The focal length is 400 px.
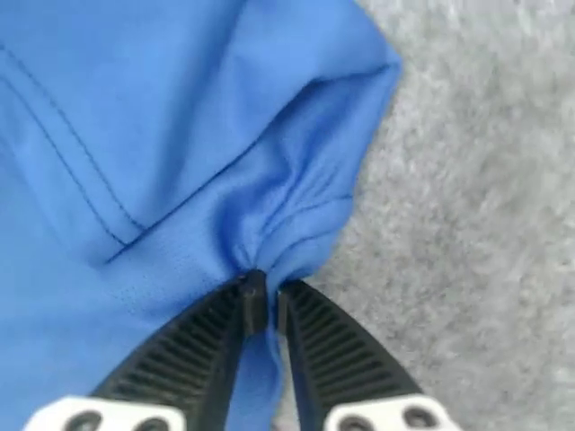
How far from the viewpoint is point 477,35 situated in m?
0.114

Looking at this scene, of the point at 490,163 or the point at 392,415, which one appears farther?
the point at 490,163

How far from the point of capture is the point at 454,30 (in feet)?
0.373

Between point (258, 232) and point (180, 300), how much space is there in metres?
0.033

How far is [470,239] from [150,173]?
9.7 cm

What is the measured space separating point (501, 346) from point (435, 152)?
0.067m

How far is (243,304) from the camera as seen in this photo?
11.5cm

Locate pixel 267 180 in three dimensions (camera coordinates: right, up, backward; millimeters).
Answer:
(-8, 11, -119)

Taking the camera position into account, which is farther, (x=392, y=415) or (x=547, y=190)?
(x=547, y=190)

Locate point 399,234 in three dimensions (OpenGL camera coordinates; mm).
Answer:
(31, -6, -122)

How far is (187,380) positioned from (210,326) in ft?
0.058

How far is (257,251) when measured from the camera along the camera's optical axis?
0.124 meters

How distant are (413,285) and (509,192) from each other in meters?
0.040

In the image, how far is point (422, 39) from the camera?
11.3 cm

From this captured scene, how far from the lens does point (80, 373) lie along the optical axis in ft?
0.434

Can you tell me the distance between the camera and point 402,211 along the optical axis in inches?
4.76

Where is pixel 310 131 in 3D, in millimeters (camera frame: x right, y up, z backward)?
(4, 24, -115)

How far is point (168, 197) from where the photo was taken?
120 millimetres

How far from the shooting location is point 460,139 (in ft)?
0.390
